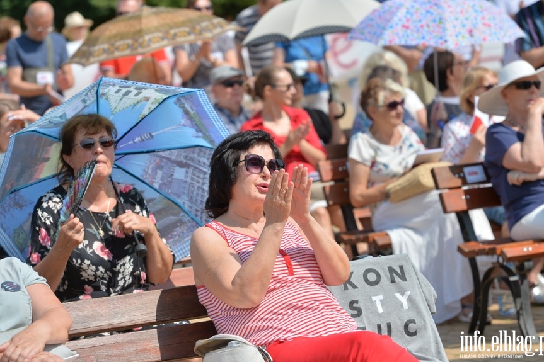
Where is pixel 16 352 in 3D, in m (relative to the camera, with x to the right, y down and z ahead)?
(-0.96, 0.64, 6.50)

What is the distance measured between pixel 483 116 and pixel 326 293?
7.20 m

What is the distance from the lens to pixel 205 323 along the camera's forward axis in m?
7.97

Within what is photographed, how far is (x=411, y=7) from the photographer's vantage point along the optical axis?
16260mm

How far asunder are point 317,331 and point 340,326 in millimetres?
167

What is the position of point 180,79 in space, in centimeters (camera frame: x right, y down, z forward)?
(-104, -116, 1980)

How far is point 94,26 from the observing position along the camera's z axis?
5535 centimetres

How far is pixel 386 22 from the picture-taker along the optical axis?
1604cm

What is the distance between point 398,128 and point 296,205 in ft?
23.4

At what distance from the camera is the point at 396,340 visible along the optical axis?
827cm

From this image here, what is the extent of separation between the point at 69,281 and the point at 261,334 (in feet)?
5.39

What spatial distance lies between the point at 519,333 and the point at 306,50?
8.88 metres

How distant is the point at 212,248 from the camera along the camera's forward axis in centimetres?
748

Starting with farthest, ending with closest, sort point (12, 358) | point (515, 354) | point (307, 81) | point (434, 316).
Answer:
point (307, 81), point (434, 316), point (515, 354), point (12, 358)

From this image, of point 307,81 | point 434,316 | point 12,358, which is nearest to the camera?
point 12,358

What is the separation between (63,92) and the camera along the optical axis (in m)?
19.8

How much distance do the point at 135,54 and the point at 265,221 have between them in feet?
22.7

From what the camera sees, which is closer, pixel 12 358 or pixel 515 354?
pixel 12 358

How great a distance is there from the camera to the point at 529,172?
12160 mm

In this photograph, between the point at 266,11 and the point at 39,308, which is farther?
the point at 266,11

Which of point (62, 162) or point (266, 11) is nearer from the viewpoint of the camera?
point (62, 162)

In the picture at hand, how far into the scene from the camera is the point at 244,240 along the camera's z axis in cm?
776

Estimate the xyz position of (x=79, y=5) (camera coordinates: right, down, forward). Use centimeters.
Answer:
(-607, -555, 5482)
